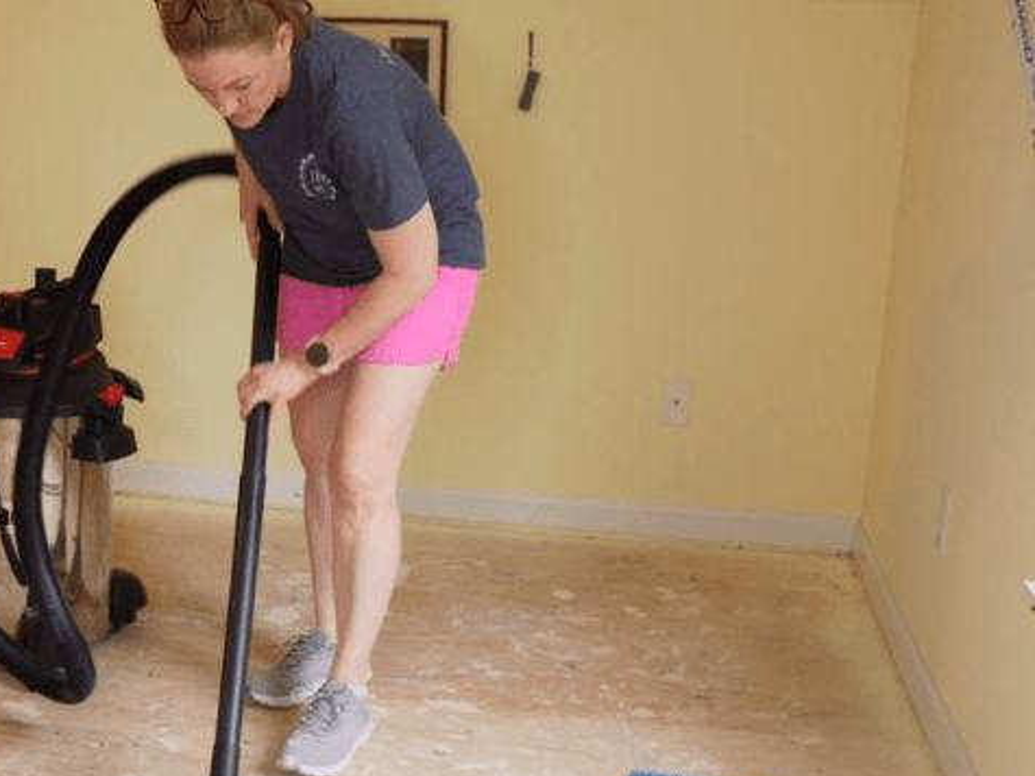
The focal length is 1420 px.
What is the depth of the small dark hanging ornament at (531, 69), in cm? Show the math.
Edges: (534, 31), (523, 112)
True span ≈ 17.4 cm
Span in pixels = √((534 - 523)² + (112 - 31)²) = 82 px
Depth = focal length · true span / span in pixels = 1420 · 17.4 / 82 = 301.3 cm
